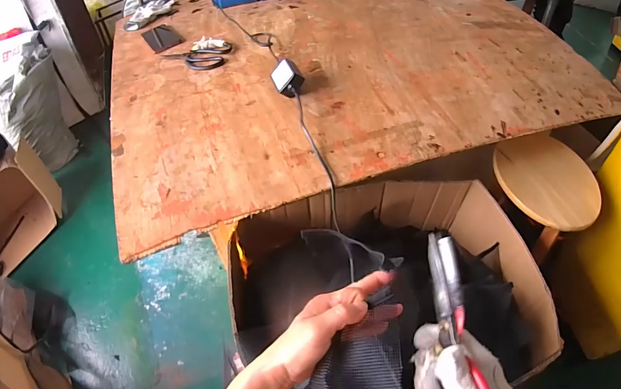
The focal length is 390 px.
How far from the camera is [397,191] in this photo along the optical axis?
771mm

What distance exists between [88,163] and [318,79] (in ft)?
5.19

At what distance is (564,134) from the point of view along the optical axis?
42.48 inches

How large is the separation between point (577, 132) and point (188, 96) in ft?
3.97

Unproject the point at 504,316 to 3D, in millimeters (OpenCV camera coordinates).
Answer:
(312, 181, 535)

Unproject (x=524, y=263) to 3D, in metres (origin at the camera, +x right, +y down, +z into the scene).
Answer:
(0.402, 0.113, 0.634)

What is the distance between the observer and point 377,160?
1.937ft

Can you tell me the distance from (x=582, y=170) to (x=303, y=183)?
67.5 centimetres

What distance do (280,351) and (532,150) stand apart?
75.1 cm

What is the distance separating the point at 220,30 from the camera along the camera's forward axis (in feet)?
3.01

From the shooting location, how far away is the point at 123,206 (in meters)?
0.56

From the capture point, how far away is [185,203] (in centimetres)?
55.5

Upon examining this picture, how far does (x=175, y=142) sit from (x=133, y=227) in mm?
180

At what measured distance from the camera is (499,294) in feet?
1.82

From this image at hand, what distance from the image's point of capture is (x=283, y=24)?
3.000ft

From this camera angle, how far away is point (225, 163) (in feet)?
1.96

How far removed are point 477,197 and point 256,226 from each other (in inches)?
17.91

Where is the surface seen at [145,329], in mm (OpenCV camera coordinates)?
(-584, 452, 1195)
